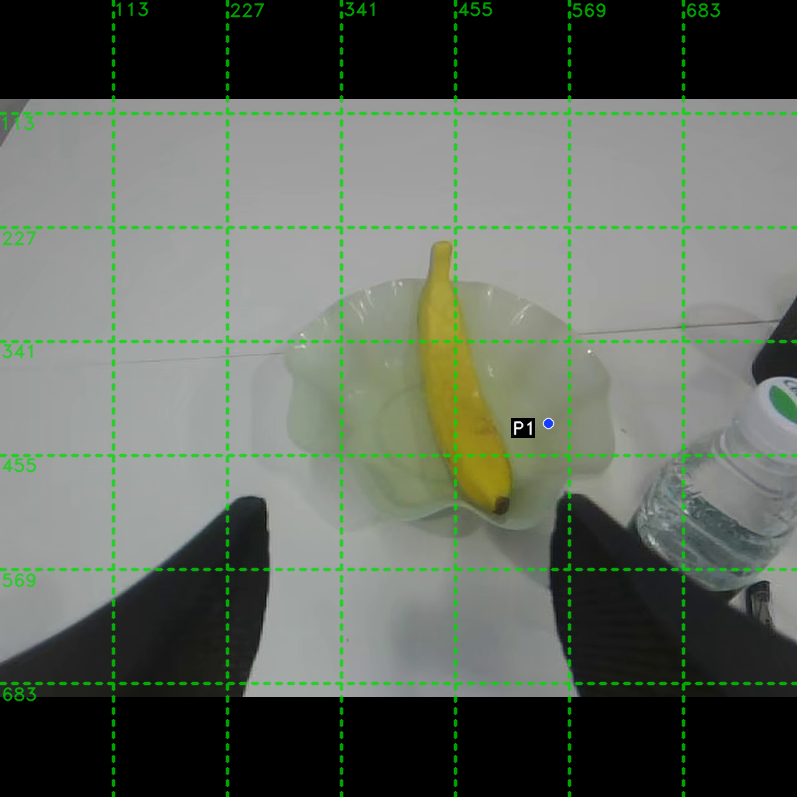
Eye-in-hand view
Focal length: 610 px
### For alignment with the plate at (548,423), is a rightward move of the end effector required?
Yes.

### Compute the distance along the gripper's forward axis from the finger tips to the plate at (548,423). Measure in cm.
29.0 cm.

